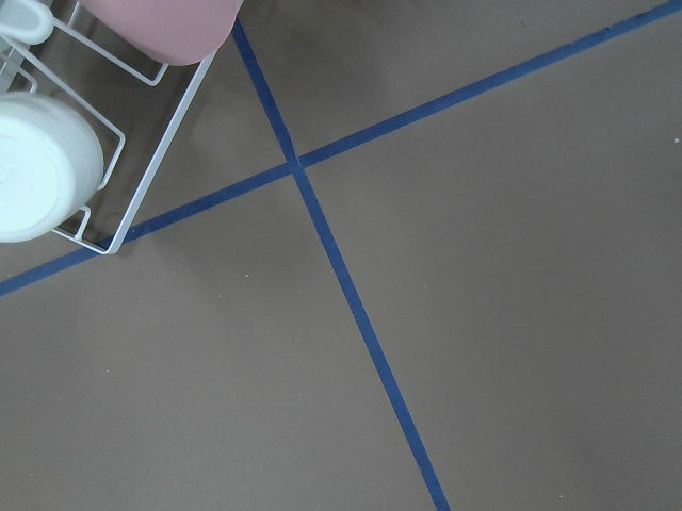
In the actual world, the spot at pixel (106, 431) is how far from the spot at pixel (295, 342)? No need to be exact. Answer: 162 mm
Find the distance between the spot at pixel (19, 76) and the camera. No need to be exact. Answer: 373 mm
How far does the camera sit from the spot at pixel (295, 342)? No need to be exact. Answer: 386 mm
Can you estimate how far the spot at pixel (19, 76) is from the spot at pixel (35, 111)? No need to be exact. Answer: 175 mm
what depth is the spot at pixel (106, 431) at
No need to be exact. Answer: 383 mm
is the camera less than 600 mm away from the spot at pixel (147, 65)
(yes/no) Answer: Yes
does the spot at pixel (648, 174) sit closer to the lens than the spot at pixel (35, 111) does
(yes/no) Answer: No
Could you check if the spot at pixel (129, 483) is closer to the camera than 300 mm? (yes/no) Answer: No
